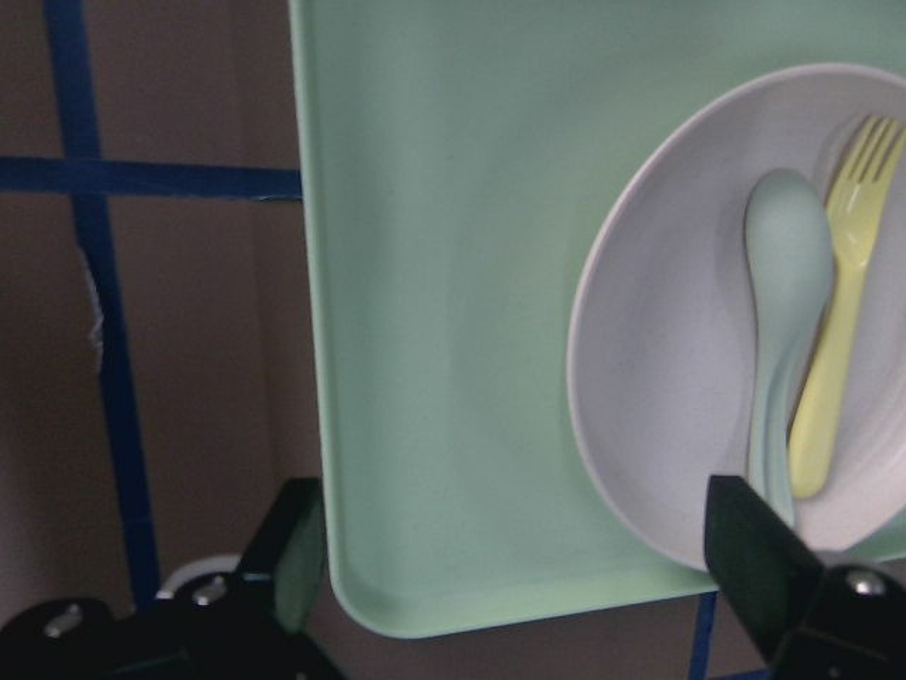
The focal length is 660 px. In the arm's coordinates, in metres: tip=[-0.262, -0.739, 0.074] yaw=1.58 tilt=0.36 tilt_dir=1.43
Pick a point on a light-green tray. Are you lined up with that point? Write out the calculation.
Light-green tray: pixel (476, 131)
Where the gripper would land: (434, 409)
Error right in the image: about 0.014 m
Error up in the image: about 0.087 m
Image right, in the arm's axes = (cos(yaw), sin(yaw)) = (cos(1.58), sin(1.58)) = (-0.009, 1.000)
Image up, in the arm's axes = (-sin(yaw), cos(yaw)) = (-1.000, -0.009)
Move = error right * image right + error up * image up = 0.014 * (-0.009, 1.000) + 0.087 * (-1.000, -0.009) = (-0.087, 0.013) m
Goal = tip + move = (-0.262, -0.739) + (-0.087, 0.013) = (-0.349, -0.726) m
Length of the move = sqrt((-0.087)^2 + 0.013^2) = 0.088 m
Lined up (within 0.02 m)? 0.088 >= 0.02, so no
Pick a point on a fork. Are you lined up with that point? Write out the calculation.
Fork: pixel (854, 206)
Where the gripper would land: (434, 409)
Error right in the image: about 0.147 m
Error up in the image: about 0.062 m
Image right, in the arm's axes = (cos(yaw), sin(yaw)) = (cos(1.58), sin(1.58)) = (-0.009, 1.000)
Image up, in the arm's axes = (-sin(yaw), cos(yaw)) = (-1.000, -0.009)
Move = error right * image right + error up * image up = 0.147 * (-0.009, 1.000) + 0.062 * (-1.000, -0.009) = (-0.063, 0.146) m
Goal = tip + move = (-0.262, -0.739) + (-0.063, 0.146) = (-0.325, -0.593) m
Length of the move = sqrt((-0.063)^2 + 0.146^2) = 0.159 m
Lined up (within 0.02 m)? 0.159 >= 0.02, so no
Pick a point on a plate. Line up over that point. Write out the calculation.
Plate: pixel (661, 325)
Where the gripper would land: (434, 409)
Error right in the image: about 0.082 m
Error up in the image: about 0.022 m
Image right, in the arm's axes = (cos(yaw), sin(yaw)) = (cos(1.58), sin(1.58)) = (-0.009, 1.000)
Image up, in the arm's axes = (-sin(yaw), cos(yaw)) = (-1.000, -0.009)
Move = error right * image right + error up * image up = 0.082 * (-0.009, 1.000) + 0.022 * (-1.000, -0.009) = (-0.023, 0.082) m
Goal = tip + move = (-0.262, -0.739) + (-0.023, 0.082) = (-0.285, -0.657) m
Length of the move = sqrt((-0.023)^2 + 0.082^2) = 0.085 m
Lined up before the move (within 0.02 m)? 0.085 >= 0.02, so no
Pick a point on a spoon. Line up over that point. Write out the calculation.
Spoon: pixel (787, 233)
Where the gripper would land: (434, 409)
Error right in the image: about 0.118 m
Error up in the image: about 0.054 m
Image right, in the arm's axes = (cos(yaw), sin(yaw)) = (cos(1.58), sin(1.58)) = (-0.009, 1.000)
Image up, in the arm's axes = (-sin(yaw), cos(yaw)) = (-1.000, -0.009)
Move = error right * image right + error up * image up = 0.118 * (-0.009, 1.000) + 0.054 * (-1.000, -0.009) = (-0.055, 0.118) m
Goal = tip + move = (-0.262, -0.739) + (-0.055, 0.118) = (-0.317, -0.621) m
Length of the move = sqrt((-0.055)^2 + 0.118^2) = 0.130 m
Lined up before the move (within 0.02 m)? 0.130 >= 0.02, so no
